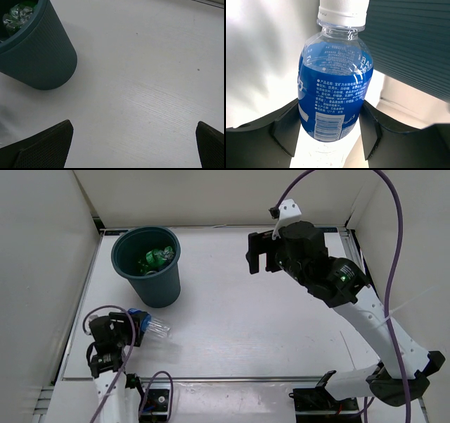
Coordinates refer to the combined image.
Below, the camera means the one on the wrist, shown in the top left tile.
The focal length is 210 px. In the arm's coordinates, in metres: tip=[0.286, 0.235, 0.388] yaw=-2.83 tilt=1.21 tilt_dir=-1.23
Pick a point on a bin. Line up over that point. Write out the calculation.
Bin: pixel (30, 51)
Where the gripper would land: (151, 157)
Gap right in the picture ~ -0.219 m
Gap up in the picture ~ 0.181 m
Picture right, in the arm's axes = (cos(yaw), sin(yaw)) = (cos(-2.83), sin(-2.83)) = (-0.952, -0.307)
Picture up, in the arm's axes = (-sin(yaw), cos(yaw)) = (0.307, -0.952)
Move = gap right * picture right + gap up * picture up = -0.219 * (-0.952, -0.307) + 0.181 * (0.307, -0.952) = (0.264, -0.105) m
New position = tip + move = (0.286, 0.235) + (0.264, -0.105) = (0.550, 0.130) m
Distance to move = sqrt(0.264**2 + (-0.105)**2) = 0.284 m
Lined up to begin with (within 0.02 m)? 0.284 >= 0.02, so no
